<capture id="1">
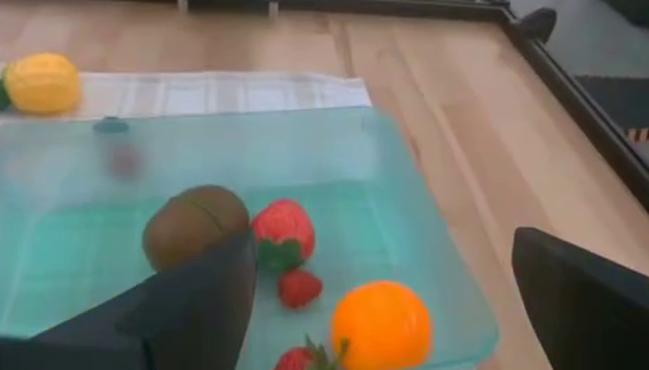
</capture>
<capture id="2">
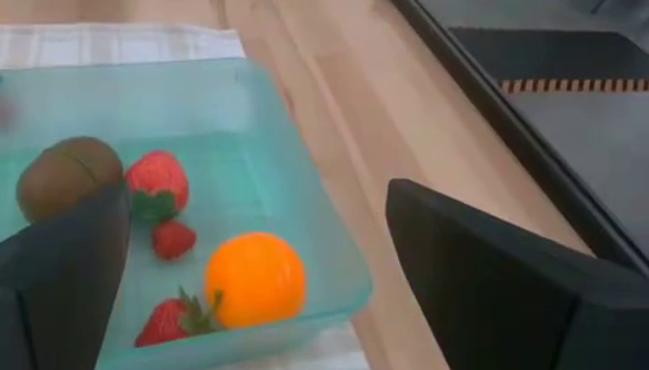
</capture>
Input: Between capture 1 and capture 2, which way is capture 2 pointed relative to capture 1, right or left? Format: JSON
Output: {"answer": "right"}
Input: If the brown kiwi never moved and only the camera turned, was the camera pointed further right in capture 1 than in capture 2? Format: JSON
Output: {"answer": "no"}
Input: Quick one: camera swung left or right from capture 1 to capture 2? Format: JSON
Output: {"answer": "right"}
